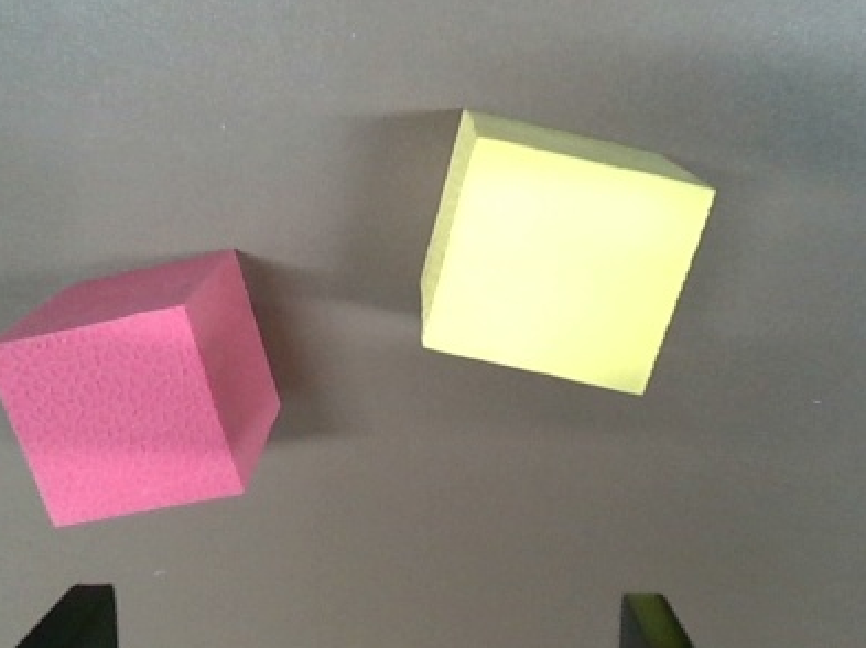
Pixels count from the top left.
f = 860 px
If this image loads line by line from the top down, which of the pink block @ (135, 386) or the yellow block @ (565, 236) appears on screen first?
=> The yellow block.
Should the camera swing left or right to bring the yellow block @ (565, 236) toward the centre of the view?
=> Right.
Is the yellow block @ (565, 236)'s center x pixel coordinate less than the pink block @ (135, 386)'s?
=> No.
